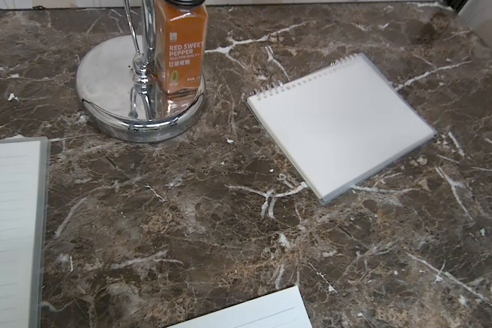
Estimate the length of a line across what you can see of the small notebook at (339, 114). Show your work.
True span ≈ 15.1 cm
Endpoints: (313, 72), (375, 172)
Span in pixels = √((375 − 313)² + (172 − 72)²) = 118 px
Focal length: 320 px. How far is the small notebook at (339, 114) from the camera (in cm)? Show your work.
Depth = focal length × true span ÷ span in pixels = 320 × 15.1 ÷ 118 = 40.9 cm
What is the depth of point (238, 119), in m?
0.379
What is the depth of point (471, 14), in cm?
66.0
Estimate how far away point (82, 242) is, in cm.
27.5
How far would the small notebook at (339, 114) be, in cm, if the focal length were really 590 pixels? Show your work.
Depth = focal length × true span ÷ span in pixels = 590 × 15.1 ÷ 118 = 75.5 cm
